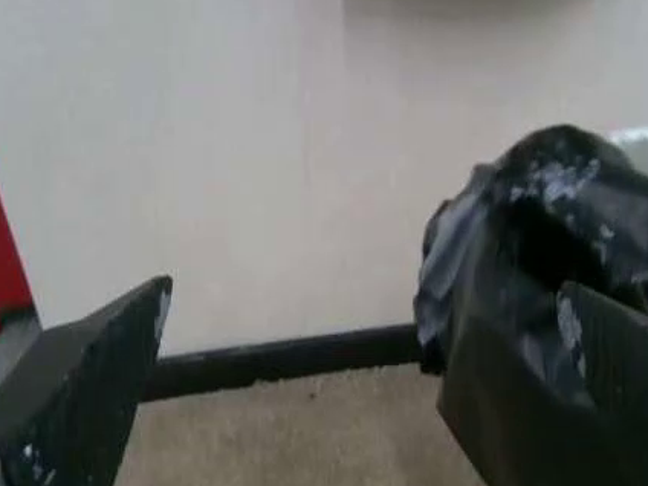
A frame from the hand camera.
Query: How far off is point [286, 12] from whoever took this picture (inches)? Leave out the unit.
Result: 20
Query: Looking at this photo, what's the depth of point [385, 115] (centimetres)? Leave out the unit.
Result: 57
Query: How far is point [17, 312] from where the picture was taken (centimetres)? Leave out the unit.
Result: 80
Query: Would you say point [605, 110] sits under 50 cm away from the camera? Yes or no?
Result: no
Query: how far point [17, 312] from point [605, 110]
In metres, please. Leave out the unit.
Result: 0.89
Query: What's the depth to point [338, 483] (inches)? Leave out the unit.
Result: 23
